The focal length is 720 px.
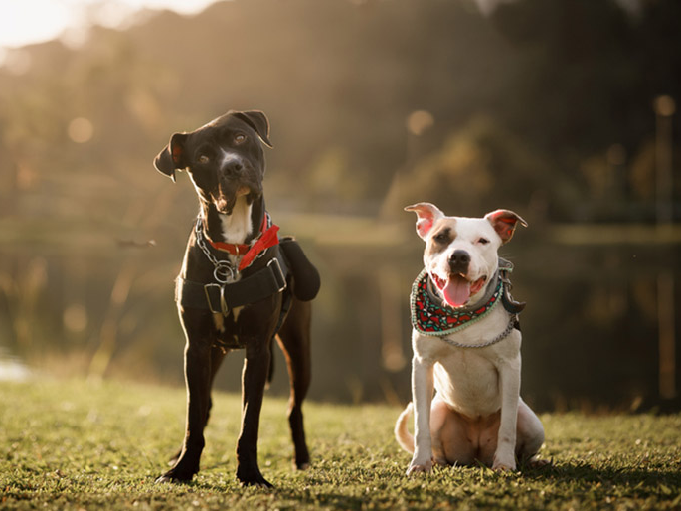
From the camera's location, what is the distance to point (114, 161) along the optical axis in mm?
48048

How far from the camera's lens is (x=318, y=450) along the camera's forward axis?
6.69m

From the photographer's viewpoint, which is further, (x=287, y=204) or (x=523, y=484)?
(x=287, y=204)

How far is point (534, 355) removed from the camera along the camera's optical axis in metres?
18.5

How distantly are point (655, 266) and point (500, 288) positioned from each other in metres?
36.2

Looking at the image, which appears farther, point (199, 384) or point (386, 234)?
point (386, 234)

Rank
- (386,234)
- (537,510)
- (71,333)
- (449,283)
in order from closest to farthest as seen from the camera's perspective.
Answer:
(537,510) → (449,283) → (71,333) → (386,234)

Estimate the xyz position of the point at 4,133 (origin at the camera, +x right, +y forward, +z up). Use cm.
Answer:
(-2632, 5612, 954)

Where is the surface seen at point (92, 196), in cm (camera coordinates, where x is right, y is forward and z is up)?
(-1582, 4588, 378)

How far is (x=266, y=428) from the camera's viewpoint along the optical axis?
860 centimetres

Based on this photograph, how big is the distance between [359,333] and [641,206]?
40386mm

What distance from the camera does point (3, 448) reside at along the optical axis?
21.5 ft

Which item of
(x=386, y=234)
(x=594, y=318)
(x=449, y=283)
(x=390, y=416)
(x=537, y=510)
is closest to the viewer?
(x=537, y=510)

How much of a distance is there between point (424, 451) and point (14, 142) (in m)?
54.2

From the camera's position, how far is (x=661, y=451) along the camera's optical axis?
229 inches

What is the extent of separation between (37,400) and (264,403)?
133 inches

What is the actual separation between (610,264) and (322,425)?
32.9m

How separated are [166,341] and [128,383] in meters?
6.53

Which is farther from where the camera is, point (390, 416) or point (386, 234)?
point (386, 234)

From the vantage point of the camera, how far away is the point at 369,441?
710 centimetres

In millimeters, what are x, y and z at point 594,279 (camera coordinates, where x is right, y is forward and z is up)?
(11557, 33094, -1111)

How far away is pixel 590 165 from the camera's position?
6863 centimetres

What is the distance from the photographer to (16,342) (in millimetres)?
18681
